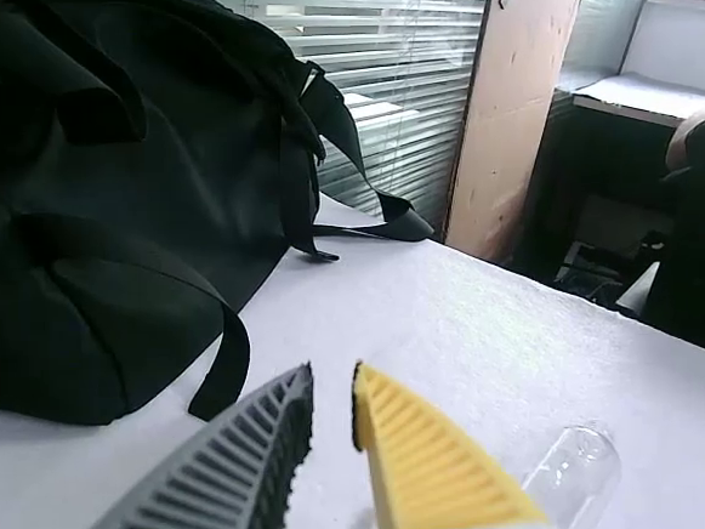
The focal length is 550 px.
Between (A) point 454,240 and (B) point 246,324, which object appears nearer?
(B) point 246,324

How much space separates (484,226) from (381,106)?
1.688ft

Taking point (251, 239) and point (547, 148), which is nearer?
point (251, 239)

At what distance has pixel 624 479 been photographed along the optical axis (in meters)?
0.319

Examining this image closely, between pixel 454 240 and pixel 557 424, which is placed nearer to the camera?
pixel 557 424

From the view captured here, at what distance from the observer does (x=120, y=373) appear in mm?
314

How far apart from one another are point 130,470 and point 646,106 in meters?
1.535

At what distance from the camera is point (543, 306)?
473 mm

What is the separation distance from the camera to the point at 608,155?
1.625 metres

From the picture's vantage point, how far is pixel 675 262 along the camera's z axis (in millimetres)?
600

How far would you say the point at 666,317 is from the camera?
0.629m

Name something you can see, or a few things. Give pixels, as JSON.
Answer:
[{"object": "clear bottle", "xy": [570, 460]}]

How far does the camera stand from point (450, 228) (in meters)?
1.080

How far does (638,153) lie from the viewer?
1.575m

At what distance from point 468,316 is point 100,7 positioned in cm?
35.0

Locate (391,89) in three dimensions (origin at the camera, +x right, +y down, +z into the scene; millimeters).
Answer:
(58, -260, 813)

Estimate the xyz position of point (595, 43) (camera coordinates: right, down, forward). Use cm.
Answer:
(67.5, -61.6, 152.6)

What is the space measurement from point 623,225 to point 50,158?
1775 mm
